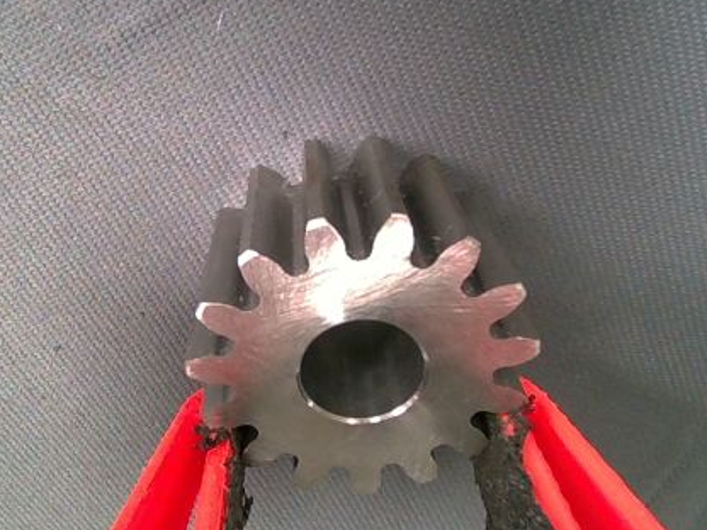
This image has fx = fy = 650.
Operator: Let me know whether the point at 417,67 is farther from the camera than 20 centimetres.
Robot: no
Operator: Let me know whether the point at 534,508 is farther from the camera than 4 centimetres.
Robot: yes
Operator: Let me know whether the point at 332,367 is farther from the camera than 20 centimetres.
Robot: no
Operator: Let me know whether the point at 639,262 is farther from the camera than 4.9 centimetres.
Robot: yes
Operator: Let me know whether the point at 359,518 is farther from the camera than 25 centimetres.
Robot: no
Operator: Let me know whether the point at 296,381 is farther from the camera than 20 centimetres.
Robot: no
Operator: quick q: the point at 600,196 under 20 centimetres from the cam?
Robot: yes
